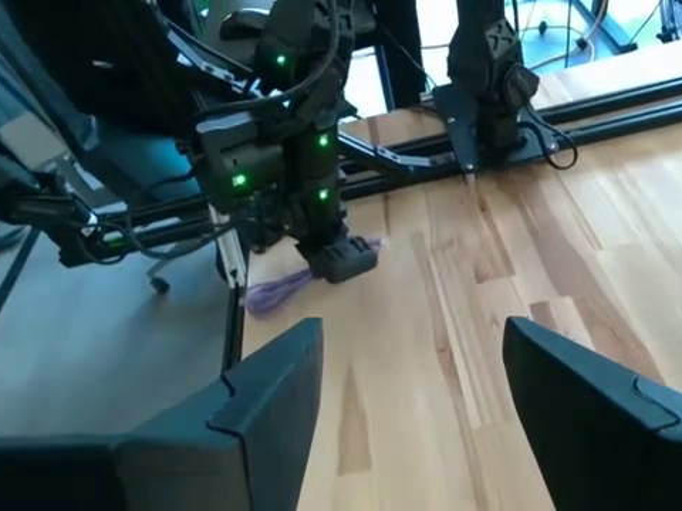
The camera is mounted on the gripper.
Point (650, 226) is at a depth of 485 mm.
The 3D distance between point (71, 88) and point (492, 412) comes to 1198 mm.
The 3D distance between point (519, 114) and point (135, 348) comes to 1538 mm.
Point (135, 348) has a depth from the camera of 1675 mm.
